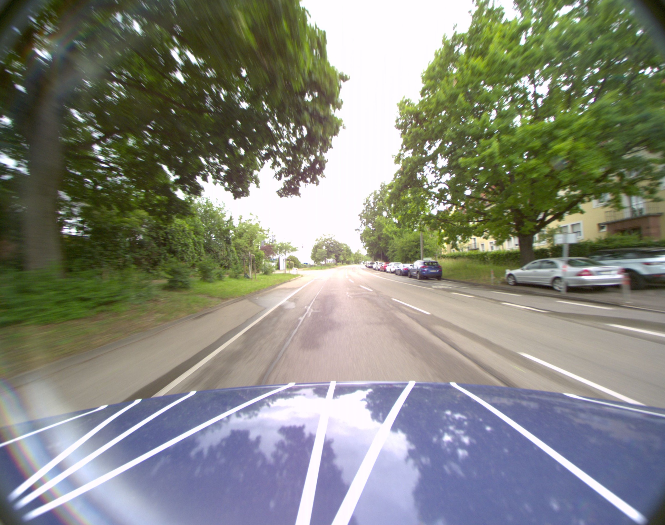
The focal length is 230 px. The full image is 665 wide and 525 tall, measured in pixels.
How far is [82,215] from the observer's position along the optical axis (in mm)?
10831

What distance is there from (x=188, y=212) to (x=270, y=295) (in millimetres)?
5567

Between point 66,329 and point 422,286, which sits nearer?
point 66,329

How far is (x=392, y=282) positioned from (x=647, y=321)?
13.1 metres

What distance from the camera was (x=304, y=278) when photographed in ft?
83.9

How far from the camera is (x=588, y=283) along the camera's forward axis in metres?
8.69

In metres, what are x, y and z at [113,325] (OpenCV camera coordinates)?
(-5.03, 1.37, 5.32)

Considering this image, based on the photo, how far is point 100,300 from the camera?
18.0 ft

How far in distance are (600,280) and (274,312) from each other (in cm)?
1212

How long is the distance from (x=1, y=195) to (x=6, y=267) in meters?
2.89

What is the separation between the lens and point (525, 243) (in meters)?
16.6

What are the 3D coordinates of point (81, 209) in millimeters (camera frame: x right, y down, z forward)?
(-11363, -2491, 10502)

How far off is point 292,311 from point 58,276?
597 cm

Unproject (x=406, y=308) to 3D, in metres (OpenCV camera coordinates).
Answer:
(2.66, 1.59, 8.57)

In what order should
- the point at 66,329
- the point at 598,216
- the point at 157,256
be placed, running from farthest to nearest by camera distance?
1. the point at 598,216
2. the point at 157,256
3. the point at 66,329

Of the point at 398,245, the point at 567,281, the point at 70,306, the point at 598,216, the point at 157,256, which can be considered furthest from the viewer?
the point at 398,245

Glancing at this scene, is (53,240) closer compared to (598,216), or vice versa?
(53,240)

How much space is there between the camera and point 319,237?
78086mm

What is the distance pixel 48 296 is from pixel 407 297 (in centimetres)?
1130

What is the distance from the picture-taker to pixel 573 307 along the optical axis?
317 inches

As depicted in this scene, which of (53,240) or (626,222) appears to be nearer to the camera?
(53,240)

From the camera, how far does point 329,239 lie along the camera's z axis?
2943 inches

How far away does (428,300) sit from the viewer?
1008 centimetres
